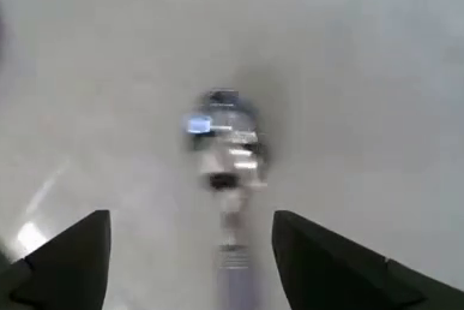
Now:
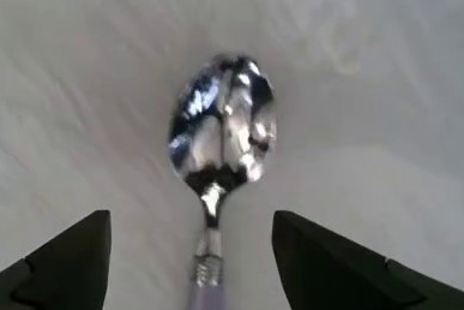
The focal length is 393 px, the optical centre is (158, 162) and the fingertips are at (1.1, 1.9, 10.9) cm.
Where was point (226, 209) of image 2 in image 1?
[245, 209]
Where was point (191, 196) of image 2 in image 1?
[210, 200]
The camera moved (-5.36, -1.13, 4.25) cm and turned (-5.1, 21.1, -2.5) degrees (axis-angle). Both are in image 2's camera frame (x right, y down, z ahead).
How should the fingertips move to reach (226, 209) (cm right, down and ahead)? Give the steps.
Same point in image 1: (245, 209)
Lens distortion: small
Corrected for the turn = (245, 209) rotated by (5.1, -21.1, 2.5) degrees = (97, 174)
Parallax in x = 97 - 226 = -129 px
Pixels from centre = 97 - 158 = -61 px
Depth = (focal length * move right - pixels from centre * move ahead) / parallax = (393 * (-5.36) - (-61) * 4.25) / (-129) = (-2106.48 - (-259.25)) / (-129) = -1847.23 / (-129) = 14.3 cm
Right of the camera = (x - centre x) * depth / focal length = (226 - 158) * 14.3 / 393 = 2.5 cm
Down from the camera = (y - centre y) * depth / focal length = (209 - 162) * 14.3 / 393 = 1.7 cm
Offset = (right, down, depth) - fingertips = (2.5, 1.7, 14.3) - (1.1, 1.9, 10.9) = (1.4, -0.2, 3.4) cm
Would the fingertips close on that exact spot? no
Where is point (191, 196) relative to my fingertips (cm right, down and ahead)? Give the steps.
Same point in image 1: (210, 200)
Lens distortion: small
Corrected for the turn = (210, 200) rotated by (5.1, -21.1, 2.5) degrees = (62, 164)
Parallax in x = 62 - 191 = -129 px
Pixels from centre = 62 - 158 = -96 px
Depth = (focal length * move right - pixels from centre * move ahead) / parallax = (393 * (-5.36) - (-96) * 4.25) / (-129) = (-2106.48 - (-408)) / (-129) = -1698.48 / (-129) = 13.2 cm
Right of the camera = (x - centre x) * depth / focal length = (191 - 158) * 13.2 / 393 = 1.1 cm
Down from the camera = (y - centre y) * depth / focal length = (196 - 162) * 13.2 / 393 = 1.1 cm
Offset = (right, down, depth) - fingertips = (1.1, 1.1, 13.2) - (1.1, 1.9, 10.9) = (0.0, -0.8, 2.3) cm
Would the fingertips close on that exact spot? no
